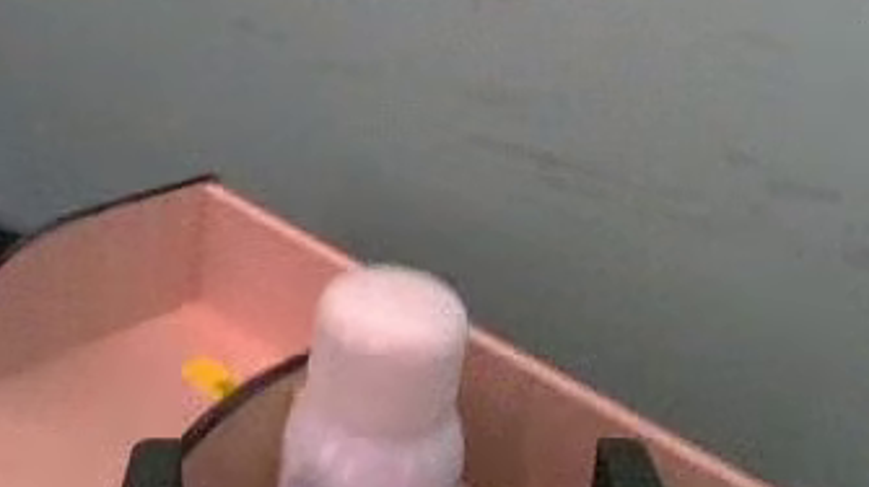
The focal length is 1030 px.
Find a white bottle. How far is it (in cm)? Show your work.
Pixel: (374, 433)
Edge pixels: (281, 461), (458, 483)
Span in pixels = sqrt((458 - 281)**2 + (483 - 461)**2) = 178 px
Real span ~ 4.2 cm
Distance from the camera = focal length * real span / span in pixels = 1030 * 4.2 / 178 = 24.3 cm
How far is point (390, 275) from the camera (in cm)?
24.1
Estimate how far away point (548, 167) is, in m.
0.402
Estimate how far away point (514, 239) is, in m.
0.420
